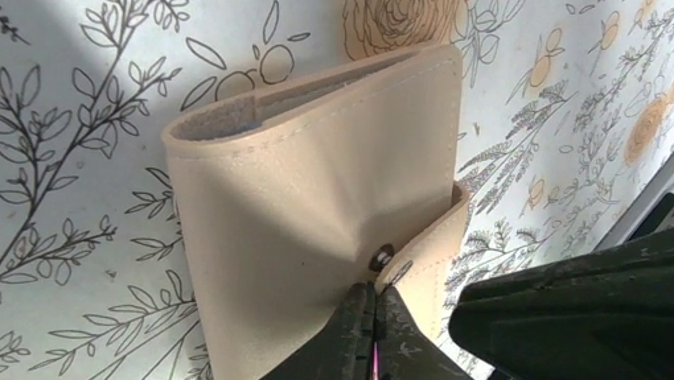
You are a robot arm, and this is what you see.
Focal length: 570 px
Distance of point 484,201 relative to point 562,284 in centimetres?
That's roughly 9 cm.
Please report the distance between the lens and point 516,44. (Unit: centimetres)
About 17 cm from the camera.
quick check: point 204,8 or point 484,201 closer to cam?
Point 204,8 is closer to the camera.
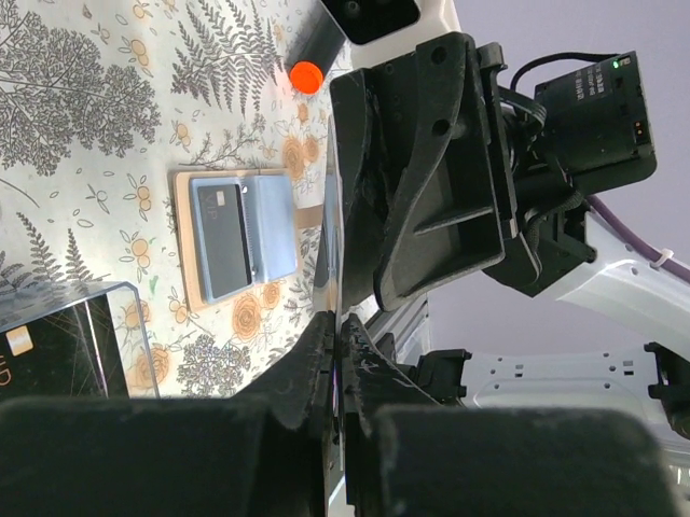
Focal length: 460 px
Distance of point 377,382 relative to point 249,449 in centimetres?
That's roughly 6 cm.
Please report the distance between the lens and point 636,167. (Unit: centimetres)
About 27 cm from the camera.
quick check: point 283,332 or point 377,382 closer to cam?
Point 377,382 is closer to the camera.
